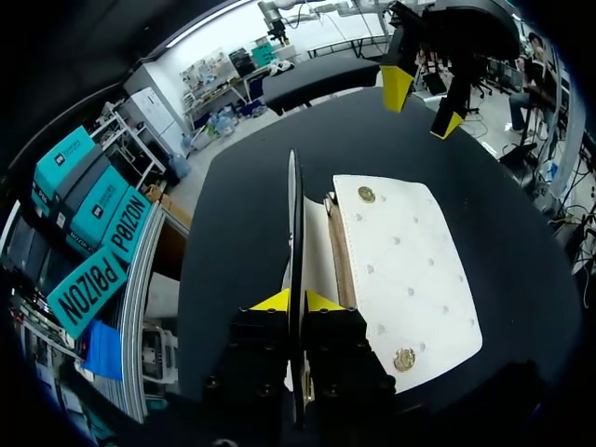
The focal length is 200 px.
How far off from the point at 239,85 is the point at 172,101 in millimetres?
1629

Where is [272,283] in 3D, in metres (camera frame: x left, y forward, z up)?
(0.037, 0.277, -0.090)

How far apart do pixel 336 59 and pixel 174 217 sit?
1.55 metres

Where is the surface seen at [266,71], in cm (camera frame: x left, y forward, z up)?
(65.5, 325.7, 320.1)

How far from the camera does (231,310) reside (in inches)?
10.81

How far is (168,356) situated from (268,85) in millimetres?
1851

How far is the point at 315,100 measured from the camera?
0.92 metres

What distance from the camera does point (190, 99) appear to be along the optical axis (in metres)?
3.50

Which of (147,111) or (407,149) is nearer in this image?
(407,149)

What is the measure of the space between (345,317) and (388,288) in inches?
2.93

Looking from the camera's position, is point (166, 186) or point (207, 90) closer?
point (166, 186)

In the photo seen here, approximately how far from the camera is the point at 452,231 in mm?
208

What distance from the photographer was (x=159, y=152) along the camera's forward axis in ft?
9.57

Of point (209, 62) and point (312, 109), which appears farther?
point (209, 62)

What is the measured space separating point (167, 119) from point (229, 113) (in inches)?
57.80

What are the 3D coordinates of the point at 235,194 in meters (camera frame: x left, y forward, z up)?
(0.150, 0.456, 0.067)

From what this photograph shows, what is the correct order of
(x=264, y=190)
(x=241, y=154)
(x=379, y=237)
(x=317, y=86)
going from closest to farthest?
(x=379, y=237) → (x=264, y=190) → (x=241, y=154) → (x=317, y=86)

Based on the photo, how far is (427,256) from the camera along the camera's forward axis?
147mm

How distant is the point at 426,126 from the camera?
1.118ft

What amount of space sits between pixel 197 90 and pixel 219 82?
56.7 cm

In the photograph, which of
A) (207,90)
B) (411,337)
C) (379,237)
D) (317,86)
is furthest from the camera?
(207,90)

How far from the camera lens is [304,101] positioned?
0.92 m

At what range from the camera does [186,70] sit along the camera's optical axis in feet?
9.80
